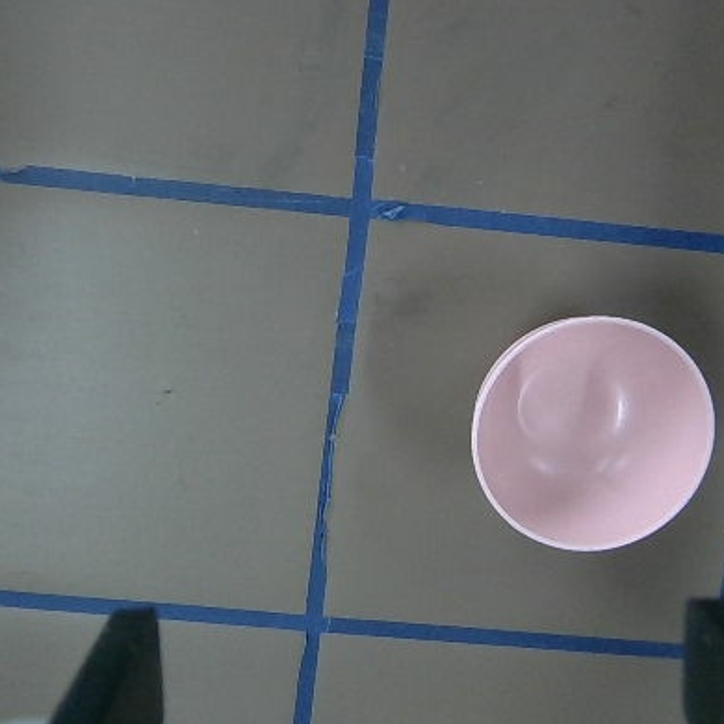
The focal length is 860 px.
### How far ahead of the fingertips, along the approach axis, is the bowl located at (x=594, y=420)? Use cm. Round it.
31 centimetres

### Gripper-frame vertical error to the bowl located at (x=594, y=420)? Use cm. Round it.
down 3 centimetres

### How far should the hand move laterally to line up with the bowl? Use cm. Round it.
right 12 centimetres

